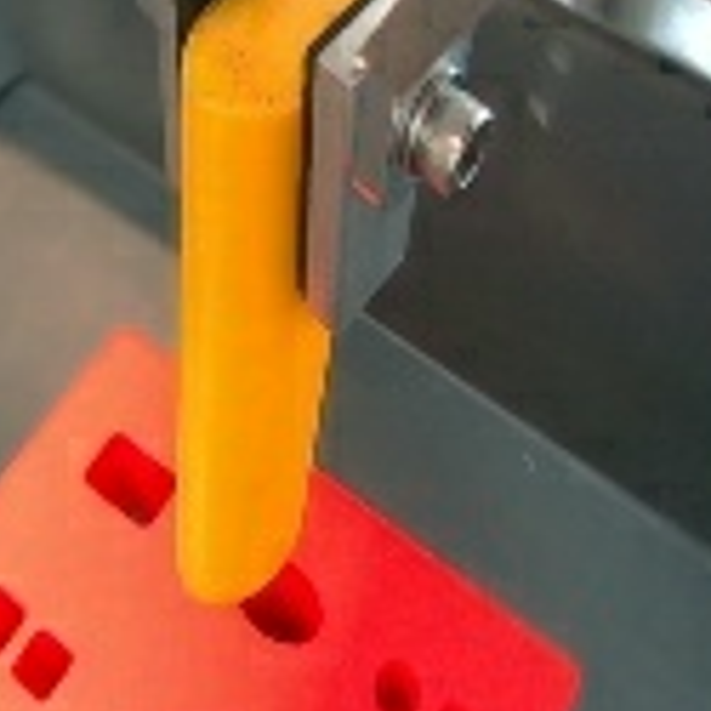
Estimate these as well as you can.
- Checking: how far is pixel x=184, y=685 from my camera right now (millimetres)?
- 325 millimetres
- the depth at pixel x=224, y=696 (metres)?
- 0.325 metres
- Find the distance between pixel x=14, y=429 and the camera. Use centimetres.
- 42.8 centimetres
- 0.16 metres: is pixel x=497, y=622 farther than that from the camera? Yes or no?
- yes
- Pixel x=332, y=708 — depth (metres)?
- 0.329 metres
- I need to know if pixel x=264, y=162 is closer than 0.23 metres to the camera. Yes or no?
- yes
